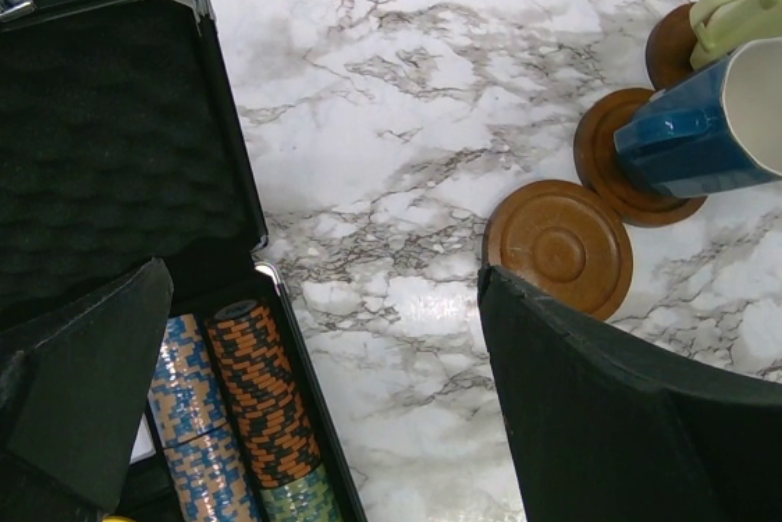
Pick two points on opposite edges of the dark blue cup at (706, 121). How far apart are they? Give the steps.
True span ≈ 7.5 cm
Edges: (697, 72), (720, 191)
Span in the image = √((720 - 697)² + (191 - 72)²) = 121 px
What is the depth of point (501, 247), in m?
0.384
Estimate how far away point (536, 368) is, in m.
0.107
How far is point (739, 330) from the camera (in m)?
0.400
